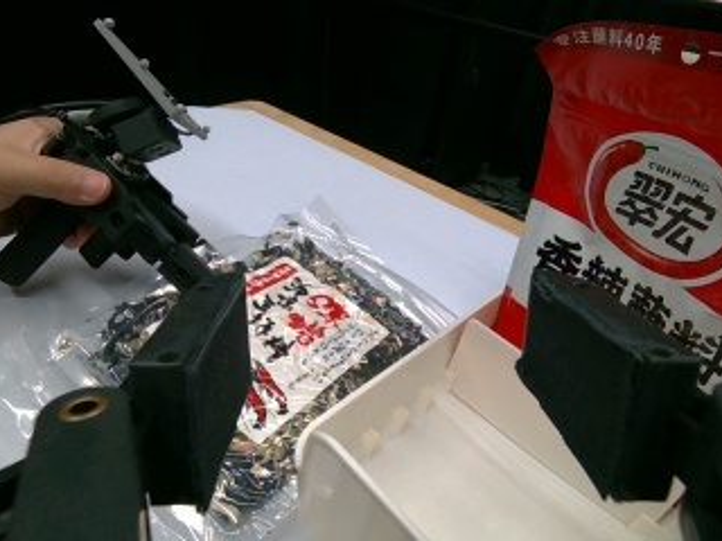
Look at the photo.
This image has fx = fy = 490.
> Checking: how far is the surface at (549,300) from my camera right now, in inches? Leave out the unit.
3.6
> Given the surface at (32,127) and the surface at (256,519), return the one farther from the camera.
surface at (32,127)
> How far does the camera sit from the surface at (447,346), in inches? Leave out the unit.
11.6
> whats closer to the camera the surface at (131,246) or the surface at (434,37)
surface at (131,246)
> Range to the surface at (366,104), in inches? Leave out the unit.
69.0
